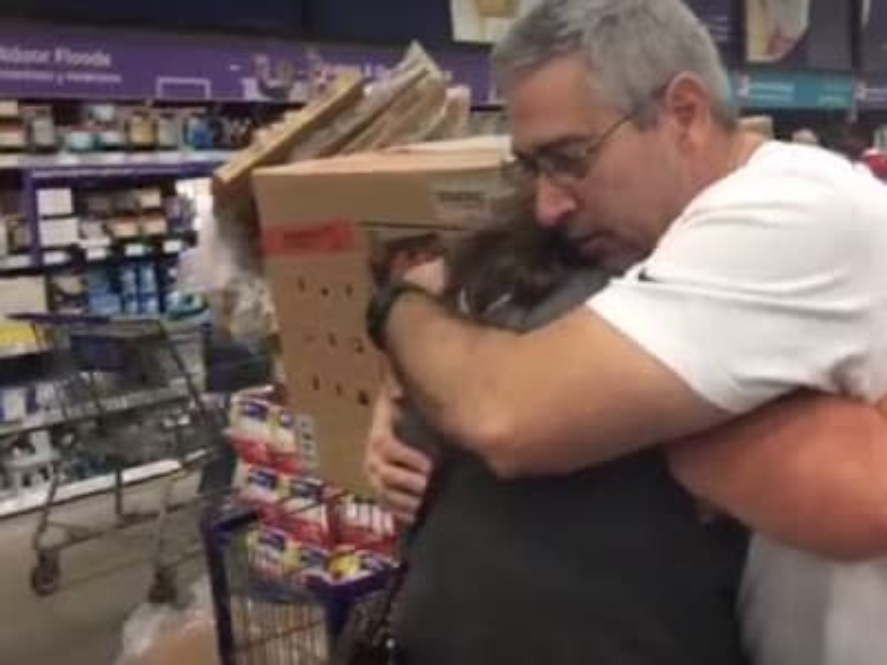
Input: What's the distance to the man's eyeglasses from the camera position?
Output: 1.68 m
